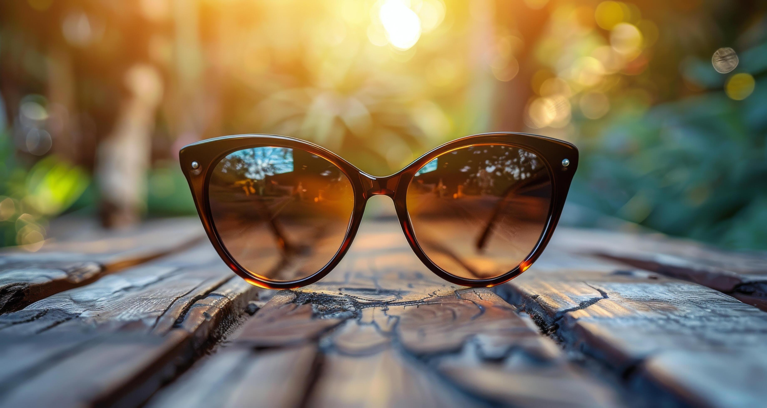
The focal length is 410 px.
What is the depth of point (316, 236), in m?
0.158
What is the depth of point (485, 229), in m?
0.163
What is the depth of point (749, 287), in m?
0.127
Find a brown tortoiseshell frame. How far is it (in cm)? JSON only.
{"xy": [376, 187], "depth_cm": 15.7}
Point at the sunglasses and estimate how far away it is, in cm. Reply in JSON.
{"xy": [330, 197], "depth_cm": 15.9}
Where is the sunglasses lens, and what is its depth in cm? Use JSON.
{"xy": [280, 211], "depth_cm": 15.6}
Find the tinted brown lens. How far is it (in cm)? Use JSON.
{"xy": [479, 209], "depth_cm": 16.1}
